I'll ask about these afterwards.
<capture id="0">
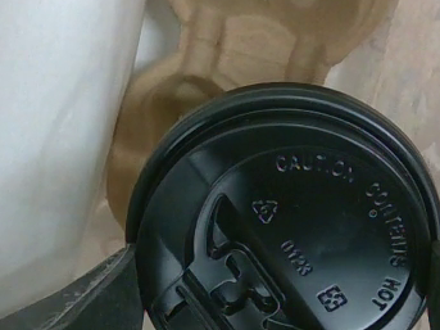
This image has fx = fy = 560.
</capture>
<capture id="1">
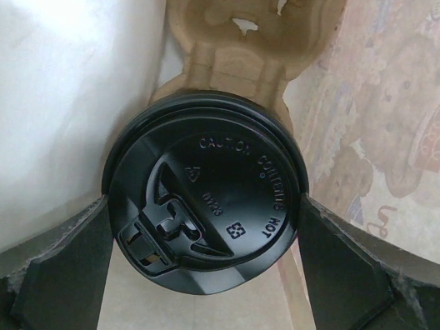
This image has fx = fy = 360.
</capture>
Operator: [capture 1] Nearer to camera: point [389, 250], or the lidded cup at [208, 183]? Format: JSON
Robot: {"estimate": "point [389, 250]"}
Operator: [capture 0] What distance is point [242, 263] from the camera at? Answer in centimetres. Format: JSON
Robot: {"estimate_cm": 14.2}
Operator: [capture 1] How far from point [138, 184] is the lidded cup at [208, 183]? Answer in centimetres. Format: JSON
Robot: {"estimate_cm": 2.7}
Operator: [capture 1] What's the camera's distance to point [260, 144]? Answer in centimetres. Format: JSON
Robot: {"estimate_cm": 13.5}
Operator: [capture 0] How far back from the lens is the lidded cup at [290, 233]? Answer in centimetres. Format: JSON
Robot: {"estimate_cm": 13.9}
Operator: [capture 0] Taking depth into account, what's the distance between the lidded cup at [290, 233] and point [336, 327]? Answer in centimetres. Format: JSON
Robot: {"estimate_cm": 2.9}
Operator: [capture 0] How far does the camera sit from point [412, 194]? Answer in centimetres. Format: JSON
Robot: {"estimate_cm": 13.3}
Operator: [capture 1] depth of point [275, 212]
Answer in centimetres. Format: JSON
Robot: {"estimate_cm": 14.3}
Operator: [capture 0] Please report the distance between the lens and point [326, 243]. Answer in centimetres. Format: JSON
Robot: {"estimate_cm": 13.8}
